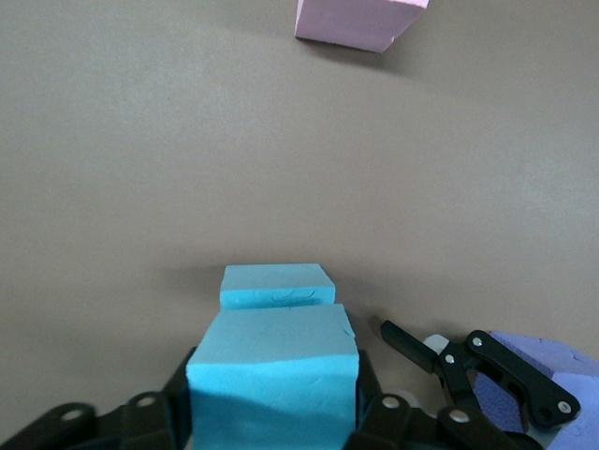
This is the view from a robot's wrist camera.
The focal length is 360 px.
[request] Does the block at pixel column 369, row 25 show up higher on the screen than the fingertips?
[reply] Yes.
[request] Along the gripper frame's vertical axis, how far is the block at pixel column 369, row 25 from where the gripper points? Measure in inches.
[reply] It's 6.8 in up in the gripper's frame.
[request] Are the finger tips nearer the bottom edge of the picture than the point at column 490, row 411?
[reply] No.
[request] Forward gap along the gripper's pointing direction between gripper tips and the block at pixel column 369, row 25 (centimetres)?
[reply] 5.3 cm from the fingertips.
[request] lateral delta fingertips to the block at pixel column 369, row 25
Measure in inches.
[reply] My estimate is 1.9 in to the right.
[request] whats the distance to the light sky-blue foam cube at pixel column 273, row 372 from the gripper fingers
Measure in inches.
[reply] About 1.6 in straight-line.
